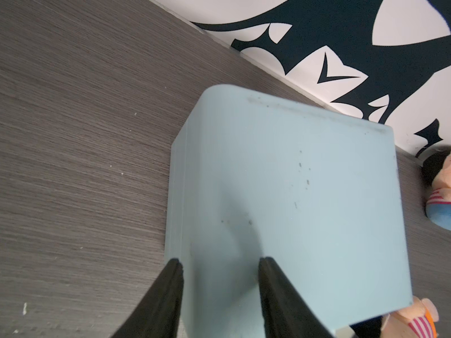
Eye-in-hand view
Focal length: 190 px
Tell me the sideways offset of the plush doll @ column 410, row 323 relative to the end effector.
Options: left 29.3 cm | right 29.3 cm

right 29.3 cm

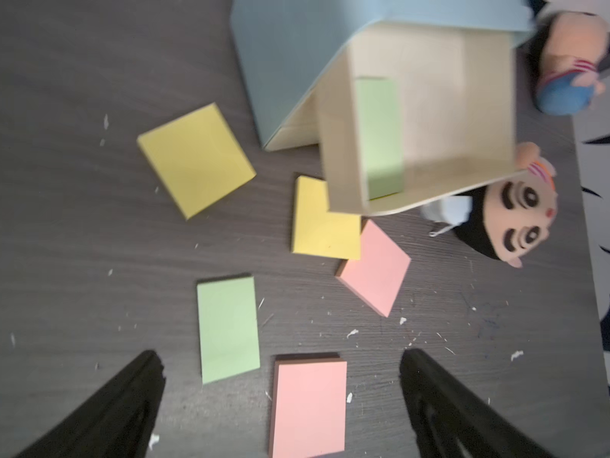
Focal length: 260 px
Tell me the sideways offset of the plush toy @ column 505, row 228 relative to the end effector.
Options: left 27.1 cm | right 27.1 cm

right 27.1 cm

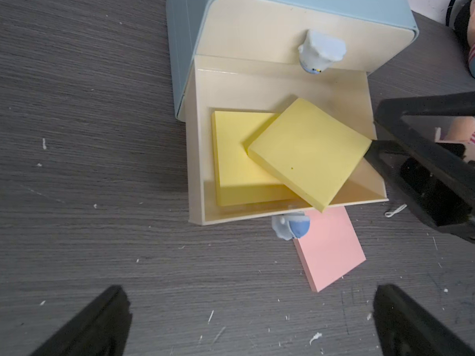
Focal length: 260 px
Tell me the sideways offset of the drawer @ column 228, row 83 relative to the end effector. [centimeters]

Left 1.6 cm.

